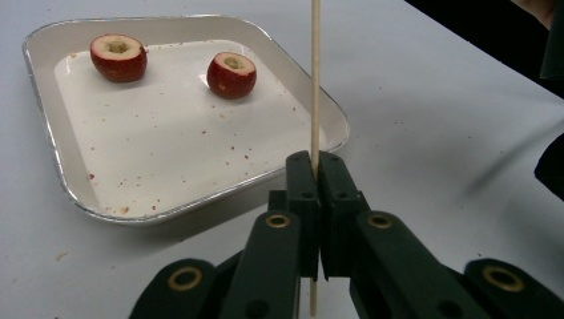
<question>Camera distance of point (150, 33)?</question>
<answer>Around 20.3 centimeters</answer>
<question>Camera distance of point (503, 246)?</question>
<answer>Around 17.0 centimeters</answer>
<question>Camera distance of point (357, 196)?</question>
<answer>Around 7.6 centimeters</answer>
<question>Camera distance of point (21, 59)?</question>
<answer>Around 17.1 centimeters</answer>
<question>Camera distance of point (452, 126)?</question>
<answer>Around 24.3 centimeters</answer>
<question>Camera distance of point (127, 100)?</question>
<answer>Around 16.7 centimeters</answer>
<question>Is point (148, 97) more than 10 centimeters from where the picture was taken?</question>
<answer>Yes</answer>
